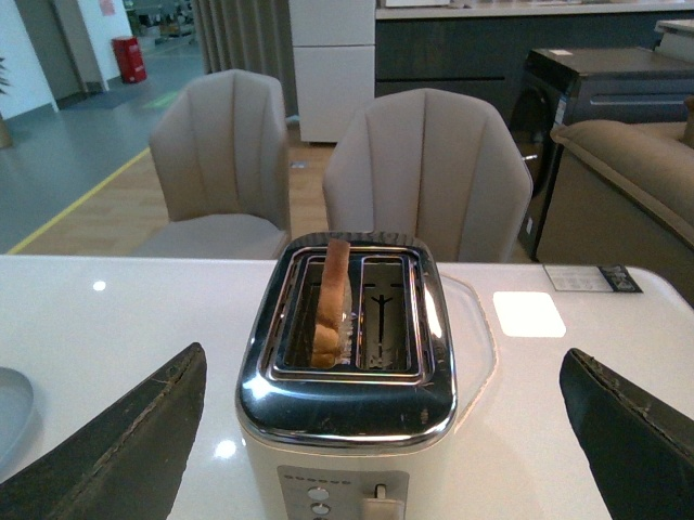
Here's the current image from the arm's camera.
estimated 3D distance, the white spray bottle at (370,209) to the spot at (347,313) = not in frame
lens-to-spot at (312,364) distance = 32.5 centimetres
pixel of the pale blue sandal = no pale blue sandal in this image
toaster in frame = true
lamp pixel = not in this picture
